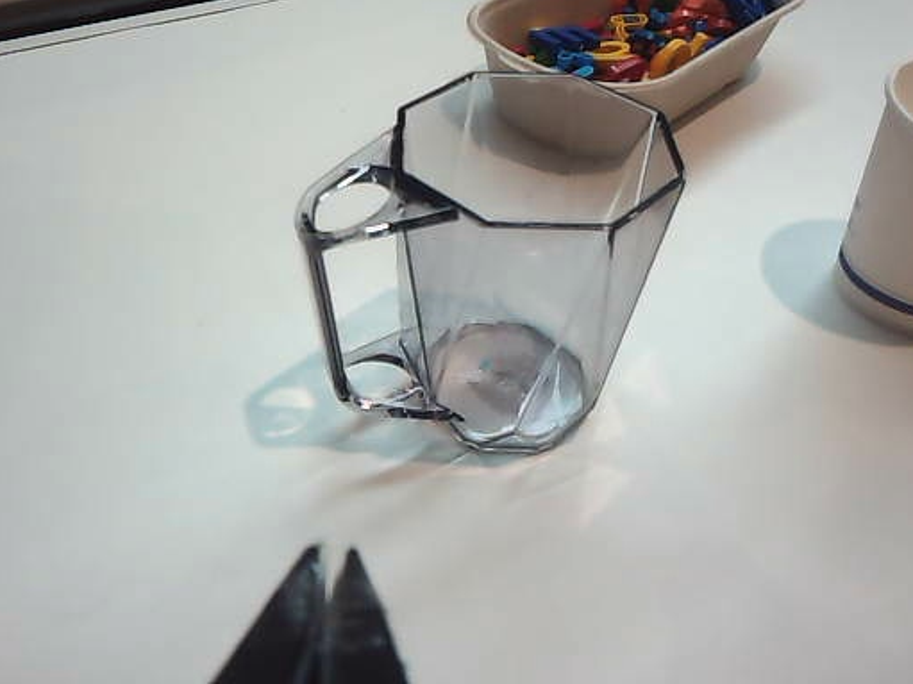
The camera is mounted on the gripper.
Is the mug at (533, 184) to the gripper's left or to its right? Answer in JSON. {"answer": "right"}
distance camera the mug at (533, 184)
Use mm. No need to be exact. Answer in JSON. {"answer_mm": 265}
